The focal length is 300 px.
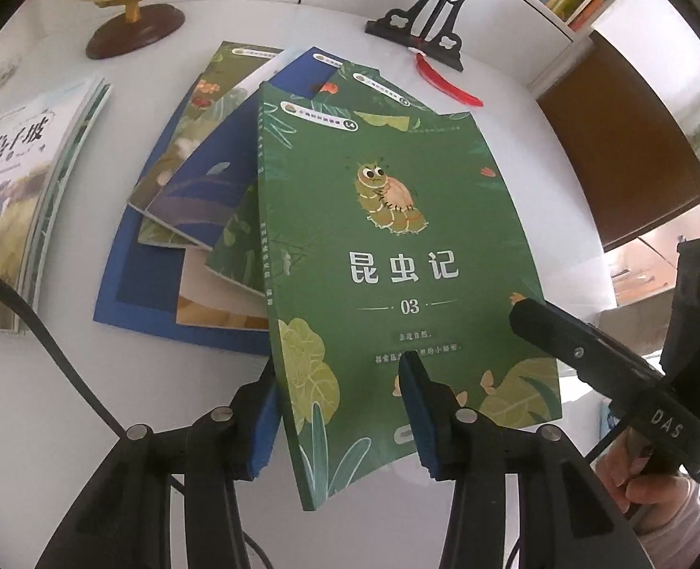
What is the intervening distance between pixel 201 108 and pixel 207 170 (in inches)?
2.71

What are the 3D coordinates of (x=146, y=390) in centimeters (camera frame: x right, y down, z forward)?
(-11.0, 5.8, 12.5)

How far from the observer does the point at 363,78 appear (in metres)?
0.21

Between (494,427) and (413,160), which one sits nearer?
(494,427)

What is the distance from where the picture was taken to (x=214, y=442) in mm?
63

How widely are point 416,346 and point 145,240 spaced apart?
0.16 meters

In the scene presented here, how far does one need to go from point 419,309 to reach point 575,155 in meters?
0.50

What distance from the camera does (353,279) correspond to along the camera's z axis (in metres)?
0.14

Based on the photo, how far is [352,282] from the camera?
14.1cm

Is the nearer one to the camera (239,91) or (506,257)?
(506,257)

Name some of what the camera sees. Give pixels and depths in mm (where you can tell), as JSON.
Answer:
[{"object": "green insect book", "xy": [394, 260], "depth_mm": 154}, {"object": "black ornamental stand", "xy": [422, 24]}, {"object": "red tassel", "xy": [445, 85], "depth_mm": 298}, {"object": "white table", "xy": [514, 163], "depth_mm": 298}]

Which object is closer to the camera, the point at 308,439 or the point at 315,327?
the point at 308,439

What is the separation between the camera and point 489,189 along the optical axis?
0.558 ft

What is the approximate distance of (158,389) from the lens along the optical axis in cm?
12.8

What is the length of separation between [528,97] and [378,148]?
50.1 cm

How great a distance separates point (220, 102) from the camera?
0.17 meters

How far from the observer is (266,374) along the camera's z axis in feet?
0.33

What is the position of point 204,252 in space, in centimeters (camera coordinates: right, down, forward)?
(-8.1, -1.7, 15.0)
